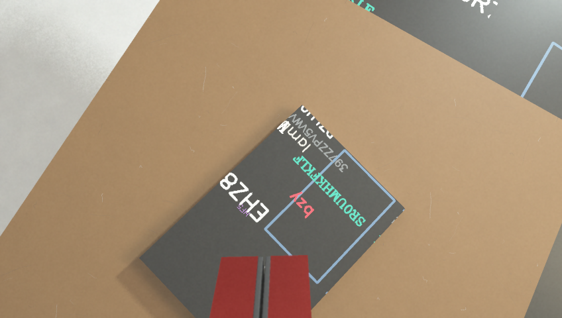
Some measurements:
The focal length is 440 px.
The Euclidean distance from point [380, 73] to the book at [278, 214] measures 155 mm.
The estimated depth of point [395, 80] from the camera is 387 mm.
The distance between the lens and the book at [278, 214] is 347 mm.
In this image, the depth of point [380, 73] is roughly 387 mm.
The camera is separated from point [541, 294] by 369 mm.
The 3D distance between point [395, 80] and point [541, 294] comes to 219 mm.
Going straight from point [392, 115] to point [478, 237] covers 126 mm.
